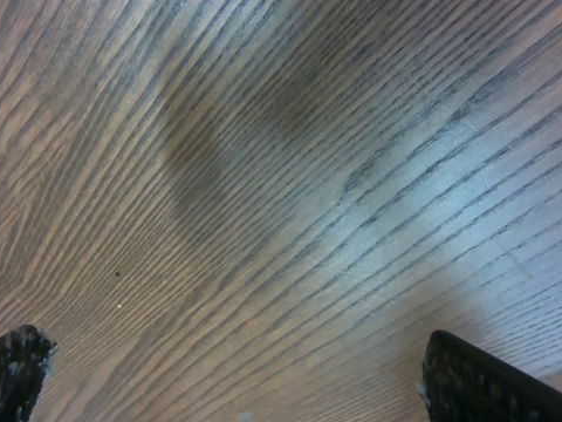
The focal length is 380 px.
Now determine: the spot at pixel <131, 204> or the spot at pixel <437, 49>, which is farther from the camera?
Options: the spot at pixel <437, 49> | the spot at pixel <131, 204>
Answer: the spot at pixel <131, 204>
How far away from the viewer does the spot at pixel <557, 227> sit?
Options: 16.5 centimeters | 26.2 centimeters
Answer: 16.5 centimeters
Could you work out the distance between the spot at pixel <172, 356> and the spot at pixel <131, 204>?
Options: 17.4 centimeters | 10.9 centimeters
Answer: 10.9 centimeters
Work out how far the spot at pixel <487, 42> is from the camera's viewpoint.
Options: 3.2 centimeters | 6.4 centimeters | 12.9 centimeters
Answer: 12.9 centimeters
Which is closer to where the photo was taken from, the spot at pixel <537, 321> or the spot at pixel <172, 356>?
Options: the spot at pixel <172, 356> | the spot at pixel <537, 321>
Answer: the spot at pixel <537, 321>
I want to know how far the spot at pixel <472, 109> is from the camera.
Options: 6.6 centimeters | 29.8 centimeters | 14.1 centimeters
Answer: 14.1 centimeters
